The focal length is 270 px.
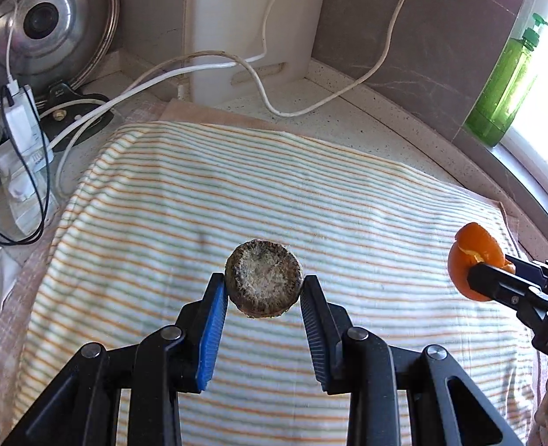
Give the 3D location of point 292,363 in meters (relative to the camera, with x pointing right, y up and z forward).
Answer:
(0.015, -0.107, 0.187)

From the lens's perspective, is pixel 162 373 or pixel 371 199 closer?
pixel 162 373

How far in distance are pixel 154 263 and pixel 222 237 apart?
6.4 centimetres

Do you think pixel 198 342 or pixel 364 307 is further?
pixel 364 307

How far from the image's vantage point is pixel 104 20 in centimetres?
30.3

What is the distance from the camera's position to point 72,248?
0.649 ft

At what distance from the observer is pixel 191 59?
297mm

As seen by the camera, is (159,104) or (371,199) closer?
(371,199)

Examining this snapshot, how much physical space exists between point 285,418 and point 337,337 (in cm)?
13.4

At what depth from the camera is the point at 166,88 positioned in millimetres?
342

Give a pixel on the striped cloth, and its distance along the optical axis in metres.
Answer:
(305, 199), 0.284 metres

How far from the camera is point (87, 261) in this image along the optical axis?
0.642 ft

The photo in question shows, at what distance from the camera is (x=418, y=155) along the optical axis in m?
0.428

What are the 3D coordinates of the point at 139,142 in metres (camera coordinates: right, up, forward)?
(-0.158, 0.094, 0.281)

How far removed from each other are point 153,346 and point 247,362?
0.132 m

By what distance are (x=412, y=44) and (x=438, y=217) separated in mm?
296

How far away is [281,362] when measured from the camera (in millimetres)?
186

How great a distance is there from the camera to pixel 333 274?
0.238 m
